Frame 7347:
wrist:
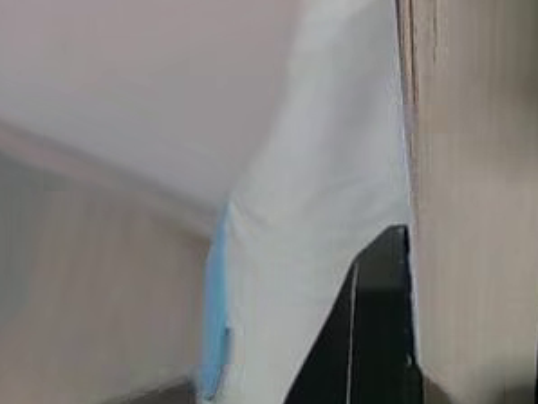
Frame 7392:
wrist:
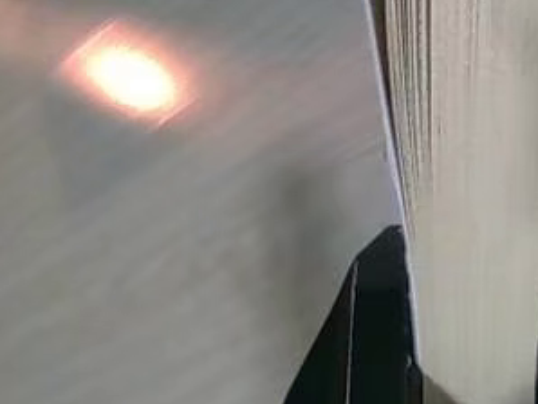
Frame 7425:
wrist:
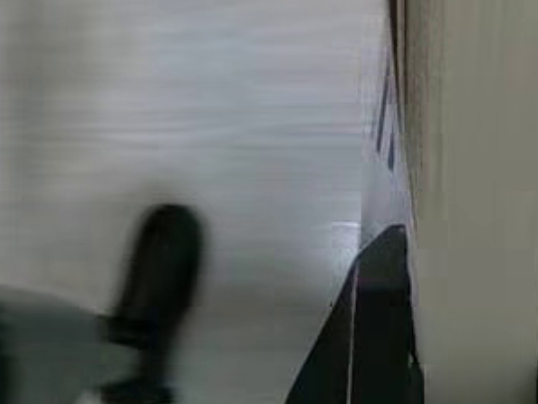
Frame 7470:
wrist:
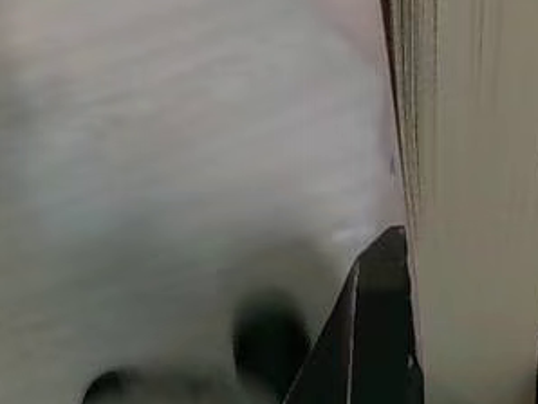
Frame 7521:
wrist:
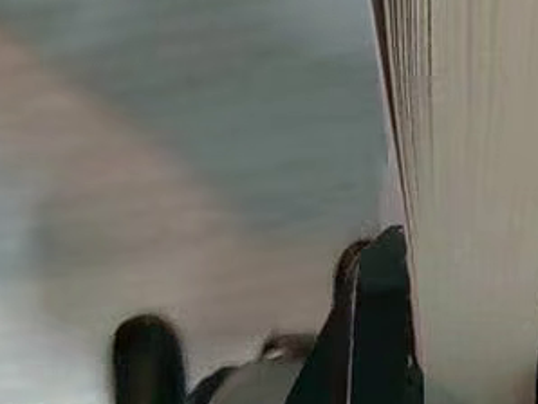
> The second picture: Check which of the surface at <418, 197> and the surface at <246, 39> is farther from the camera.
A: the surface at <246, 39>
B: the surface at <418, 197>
A
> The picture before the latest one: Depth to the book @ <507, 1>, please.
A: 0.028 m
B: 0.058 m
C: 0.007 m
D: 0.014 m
B
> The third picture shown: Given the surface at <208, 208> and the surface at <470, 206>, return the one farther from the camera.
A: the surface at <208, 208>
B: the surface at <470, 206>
A
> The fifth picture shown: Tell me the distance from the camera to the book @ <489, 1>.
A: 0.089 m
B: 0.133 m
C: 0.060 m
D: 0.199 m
C
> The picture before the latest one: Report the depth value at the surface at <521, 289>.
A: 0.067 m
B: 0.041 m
A
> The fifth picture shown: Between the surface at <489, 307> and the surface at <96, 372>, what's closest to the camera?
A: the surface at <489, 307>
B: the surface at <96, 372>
A
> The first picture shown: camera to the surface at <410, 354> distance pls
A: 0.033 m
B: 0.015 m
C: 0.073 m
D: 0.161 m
C
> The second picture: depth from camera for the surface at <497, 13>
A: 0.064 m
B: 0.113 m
A
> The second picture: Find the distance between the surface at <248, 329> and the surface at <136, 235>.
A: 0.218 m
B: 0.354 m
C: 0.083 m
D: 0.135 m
A
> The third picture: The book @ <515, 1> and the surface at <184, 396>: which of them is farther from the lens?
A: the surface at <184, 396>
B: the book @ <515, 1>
A
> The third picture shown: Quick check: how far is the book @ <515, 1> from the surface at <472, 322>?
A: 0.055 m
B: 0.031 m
B
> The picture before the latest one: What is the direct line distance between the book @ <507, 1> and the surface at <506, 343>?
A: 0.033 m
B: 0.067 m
A
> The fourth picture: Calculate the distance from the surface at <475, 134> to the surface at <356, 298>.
0.024 m
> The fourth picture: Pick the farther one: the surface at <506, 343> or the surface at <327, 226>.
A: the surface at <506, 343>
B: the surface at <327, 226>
B
